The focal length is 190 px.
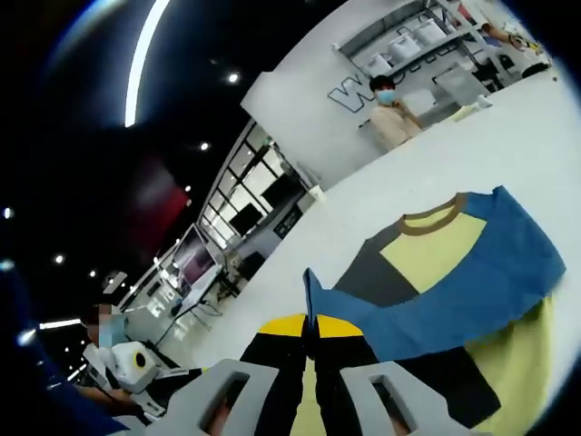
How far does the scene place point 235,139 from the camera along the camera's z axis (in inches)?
142.58

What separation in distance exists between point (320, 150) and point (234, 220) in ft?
5.530

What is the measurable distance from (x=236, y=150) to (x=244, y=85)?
1736 millimetres

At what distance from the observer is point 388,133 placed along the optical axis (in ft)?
3.823

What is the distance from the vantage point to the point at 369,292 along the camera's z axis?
0.268 metres

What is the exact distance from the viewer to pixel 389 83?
106.0cm

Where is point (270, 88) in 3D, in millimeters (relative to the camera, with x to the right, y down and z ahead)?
(-478, -2107, 2321)

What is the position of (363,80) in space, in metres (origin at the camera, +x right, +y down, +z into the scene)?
(0.804, -1.937, 1.881)

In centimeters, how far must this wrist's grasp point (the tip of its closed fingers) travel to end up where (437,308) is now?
14.0

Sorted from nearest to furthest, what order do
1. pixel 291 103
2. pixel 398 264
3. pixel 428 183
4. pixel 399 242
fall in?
pixel 398 264 < pixel 399 242 < pixel 428 183 < pixel 291 103

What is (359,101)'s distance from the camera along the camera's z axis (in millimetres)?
2093

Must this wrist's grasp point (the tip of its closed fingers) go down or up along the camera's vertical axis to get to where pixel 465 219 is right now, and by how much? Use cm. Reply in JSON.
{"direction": "up", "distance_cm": 7.0}

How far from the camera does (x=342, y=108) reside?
7.264ft

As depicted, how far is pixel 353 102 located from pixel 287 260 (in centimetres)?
242.9

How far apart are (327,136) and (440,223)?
101.38 inches

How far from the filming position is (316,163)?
2724 millimetres

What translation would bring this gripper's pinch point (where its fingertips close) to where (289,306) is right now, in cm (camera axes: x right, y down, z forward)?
(-4.0, 12.0, 28.4)

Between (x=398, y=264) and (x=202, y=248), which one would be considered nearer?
(x=398, y=264)

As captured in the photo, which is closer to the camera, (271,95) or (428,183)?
(428,183)

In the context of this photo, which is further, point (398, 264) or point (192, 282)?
point (192, 282)

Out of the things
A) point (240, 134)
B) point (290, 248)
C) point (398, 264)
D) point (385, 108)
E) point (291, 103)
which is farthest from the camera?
point (240, 134)

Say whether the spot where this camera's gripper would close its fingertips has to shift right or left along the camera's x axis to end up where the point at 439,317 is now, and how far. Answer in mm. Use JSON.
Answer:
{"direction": "right", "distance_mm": 132}

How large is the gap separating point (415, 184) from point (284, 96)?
8.832 ft

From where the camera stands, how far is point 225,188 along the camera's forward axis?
15.484 ft

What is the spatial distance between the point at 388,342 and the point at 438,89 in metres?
2.715

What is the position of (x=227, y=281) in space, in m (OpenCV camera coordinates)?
(-0.415, 0.292, 0.995)

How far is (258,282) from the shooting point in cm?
72.6
